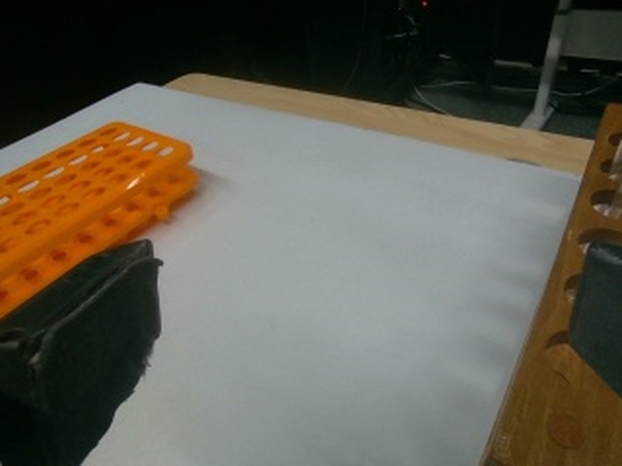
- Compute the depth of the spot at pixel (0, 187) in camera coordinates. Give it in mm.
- 352 mm
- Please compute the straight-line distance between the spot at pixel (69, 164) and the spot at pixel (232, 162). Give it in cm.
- 14.5 cm
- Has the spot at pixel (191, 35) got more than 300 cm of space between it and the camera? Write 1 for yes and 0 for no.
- 0
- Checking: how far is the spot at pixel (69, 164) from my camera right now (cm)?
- 37.2 cm
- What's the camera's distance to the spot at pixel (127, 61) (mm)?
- 1276 mm
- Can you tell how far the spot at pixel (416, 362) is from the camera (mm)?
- 235 mm
